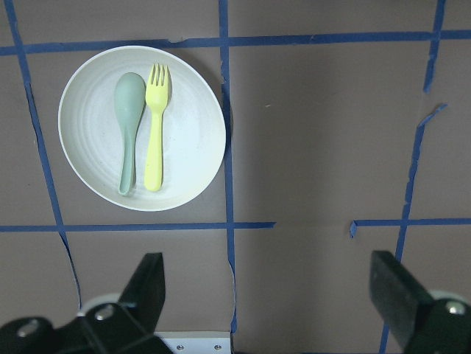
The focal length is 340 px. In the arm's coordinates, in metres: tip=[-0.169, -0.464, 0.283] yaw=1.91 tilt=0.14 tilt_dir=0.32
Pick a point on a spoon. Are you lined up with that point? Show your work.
Spoon: pixel (129, 91)
Spot straight below the gripper: (255, 128)
Gap right in the image ≈ -0.147 m
Gap up in the image ≈ 0.049 m
Image right, in the arm's axes = (cos(yaw), sin(yaw)) = (cos(1.91), sin(1.91)) = (-0.333, 0.943)
Image up, in the arm's axes = (-sin(yaw), cos(yaw)) = (-0.943, -0.333)
Move = gap right · image right + gap up · image up = -0.147 · (-0.333, 0.943) + 0.049 · (-0.943, -0.333) = (0.003, -0.155) m
Goal = tip + move = (-0.169, -0.464) + (0.003, -0.155) = (-0.166, -0.619) m
Distance to move = √(0.003² + (-0.155)²) = 0.155 m
Lined up (within 0.02 m)? 0.155 ≥ 0.02, so no
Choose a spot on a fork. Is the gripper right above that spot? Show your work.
Fork: pixel (157, 82)
Spot straight below the gripper: (255, 128)
Gap right in the image ≈ -0.114 m
Gap up in the image ≈ 0.058 m
Image right, in the arm's axes = (cos(yaw), sin(yaw)) = (cos(1.91), sin(1.91)) = (-0.333, 0.943)
Image up, in the arm's axes = (-sin(yaw), cos(yaw)) = (-0.943, -0.333)
Move = gap right · image right + gap up · image up = -0.114 · (-0.333, 0.943) + 0.058 · (-0.943, -0.333) = (-0.017, -0.127) m
Goal = tip + move = (-0.169, -0.464) + (-0.017, -0.127) = (-0.186, -0.591) m
Distance to move = √((-0.017)² + (-0.127)²) = 0.128 m
Lined up (within 0.02 m)? 0.128 ≥ 0.02, so no
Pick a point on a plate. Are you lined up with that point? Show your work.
Plate: pixel (193, 143)
Spot straight below the gripper: (255, 128)
Gap right in the image ≈ -0.078 m
Gap up in the image ≈ -0.017 m
Image right, in the arm's axes = (cos(yaw), sin(yaw)) = (cos(1.91), sin(1.91)) = (-0.333, 0.943)
Image up, in the arm's axes = (-sin(yaw), cos(yaw)) = (-0.943, -0.333)
Move = gap right · image right + gap up · image up = -0.078 · (-0.333, 0.943) + (-0.017) · (-0.943, -0.333) = (0.042, -0.068) m
Goal = tip + move = (-0.169, -0.464) + (0.042, -0.068) = (-0.127, -0.532) m
Distance to move = √(0.042² + (-0.068)²) = 0.080 m
Lined up (within 0.02 m)? 0.080 ≥ 0.02, so no
